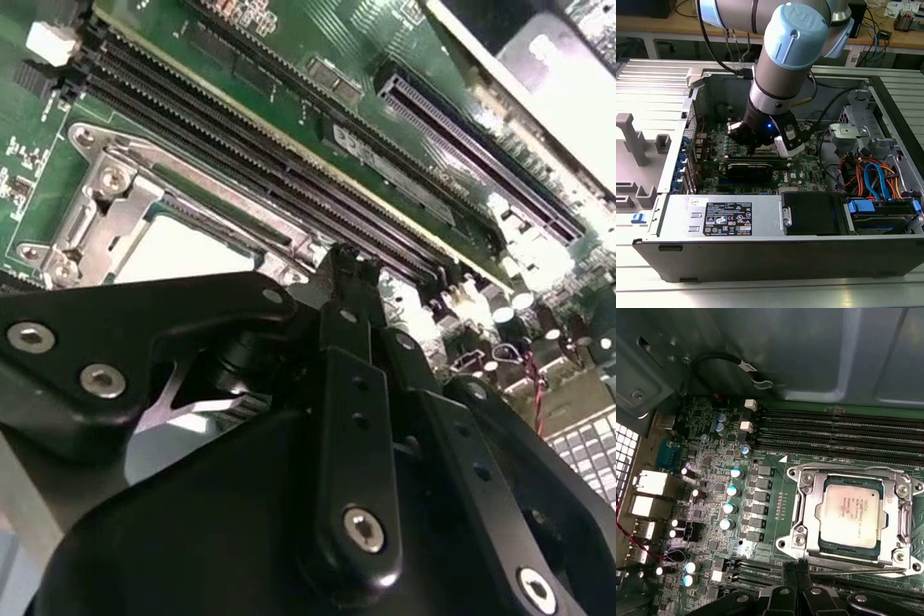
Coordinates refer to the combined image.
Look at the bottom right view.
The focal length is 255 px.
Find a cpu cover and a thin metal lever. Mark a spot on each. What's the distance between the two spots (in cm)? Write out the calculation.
Cpu cover: at (854, 473), depth ≈ 19.3 cm
Thin metal lever: at (872, 571), depth ≈ 17.5 cm
Difference across the image ≈ 6.7 cm
Depth difference = 19.3 − 17.5 = 1.8 cm
Straight-line distance = √(difference across the image² + depth difference²) = √(6.7² + 1.8²) = 6.9 cm
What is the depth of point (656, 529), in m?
0.198
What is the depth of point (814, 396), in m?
0.216
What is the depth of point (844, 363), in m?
0.168
